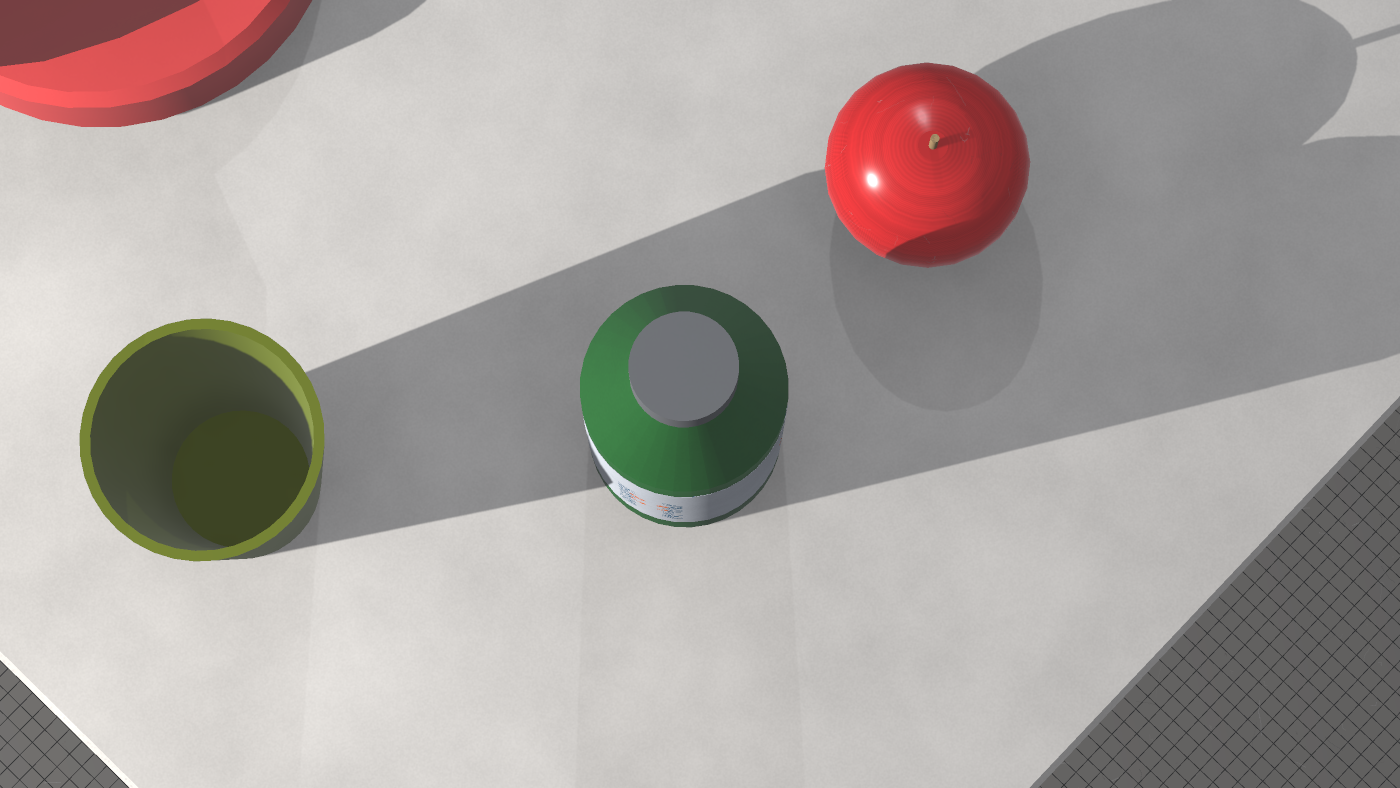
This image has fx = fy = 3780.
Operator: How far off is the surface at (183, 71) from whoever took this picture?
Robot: Somewhere near 113.4 cm.
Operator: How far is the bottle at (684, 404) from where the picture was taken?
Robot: I'd estimate 102.1 cm.
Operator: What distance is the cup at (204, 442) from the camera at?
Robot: Roughly 114.9 cm from the viewpoint.
